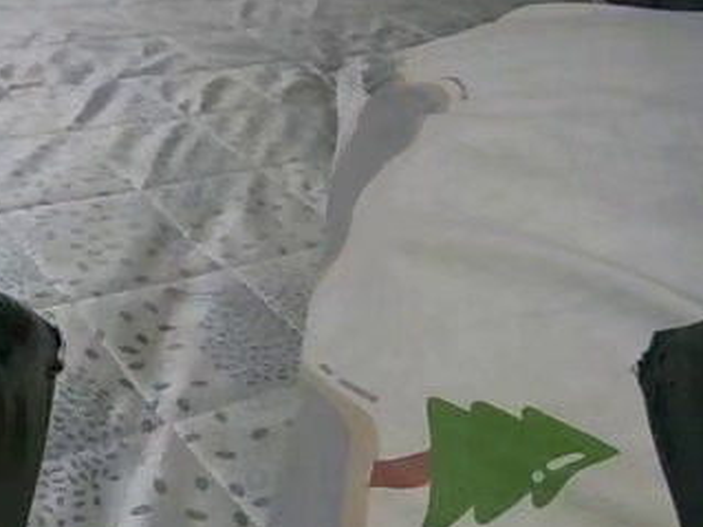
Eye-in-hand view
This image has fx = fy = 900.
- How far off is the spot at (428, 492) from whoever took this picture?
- Approximately 21.5 centimeters.
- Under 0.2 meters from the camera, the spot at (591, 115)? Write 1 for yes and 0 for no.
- 0
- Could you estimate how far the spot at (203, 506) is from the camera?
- Approximately 35.5 centimeters.
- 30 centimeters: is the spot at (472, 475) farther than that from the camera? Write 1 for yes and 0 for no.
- 0
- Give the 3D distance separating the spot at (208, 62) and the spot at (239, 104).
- The distance is about 9.9 centimeters.
